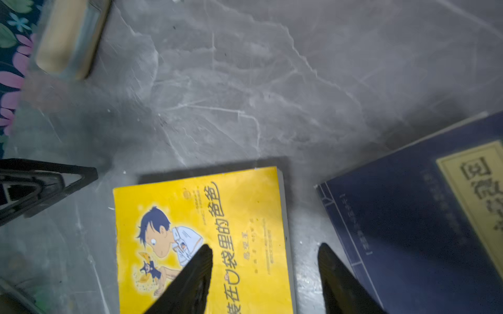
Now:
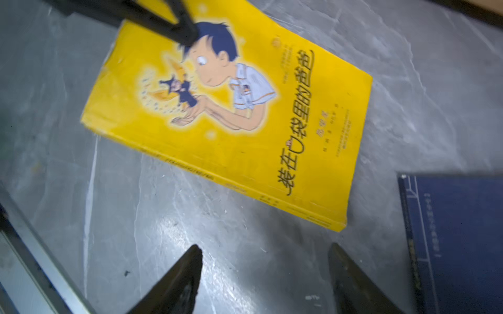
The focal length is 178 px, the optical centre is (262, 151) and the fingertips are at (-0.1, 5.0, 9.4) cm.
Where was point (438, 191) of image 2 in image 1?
[350, 188]
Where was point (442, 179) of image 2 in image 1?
[349, 174]
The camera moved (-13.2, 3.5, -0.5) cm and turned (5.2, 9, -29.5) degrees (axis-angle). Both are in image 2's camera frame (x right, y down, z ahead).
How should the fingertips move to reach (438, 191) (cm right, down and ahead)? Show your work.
Same point in image 1: (350, 188)
Lens distortion: small
With the camera's turn undone = (350, 188) rotated by (-5.2, -9, 29.5) degrees = (289, 233)
Shift in x = 289 − 438 = -149 px
Pixels from centre = 289 − 262 = 27 px
Depth = (focal length × move right − pixels from centre × move ahead) / shift = (178 × (-13.2) − 27 × (-0.5)) / (-149) = (-2349.6 − (-13.5)) / (-149) = -2336.1 / (-149) = 15.7 cm
Right of the camera = (x − centre x) × depth / focal length = (438 − 262) × 15.7 / 178 = 15.5 cm
Down from the camera = (y − centre y) × depth / focal length = (191 − 151) × 15.7 / 178 = 3.5 cm
Offset = (right, down, depth) − fingertips = (15.5, 3.5, 15.7) − (-0.1, 5.0, 9.4) = (15.6, -1.5, 6.3) cm
Would the fingertips close on that exact spot? no
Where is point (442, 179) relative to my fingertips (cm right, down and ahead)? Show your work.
Same point in image 1: (349, 174)
Lens distortion: small
With the camera's turn undone = (349, 174) rotated by (-5.2, -9, 29.5) degrees = (294, 220)
Shift in x = 294 − 442 = -148 px
Pixels from centre = 294 − 262 = 32 px
Depth = (focal length × move right − pixels from centre × move ahead) / shift = (178 × (-13.2) − 32 × (-0.5)) / (-148) = (-2349.6 − (-16)) / (-148) = -2333.6 / (-148) = 15.8 cm
Right of the camera = (x − centre x) × depth / focal length = (442 − 262) × 15.8 / 178 = 16.0 cm
Down from the camera = (y − centre y) × depth / focal length = (179 − 151) × 15.8 / 178 = 2.5 cm
Offset = (right, down, depth) − fingertips = (16.0, 2.5, 15.8) − (-0.1, 5.0, 9.4) = (16.1, -2.5, 6.4) cm
Would the fingertips close on that exact spot? no
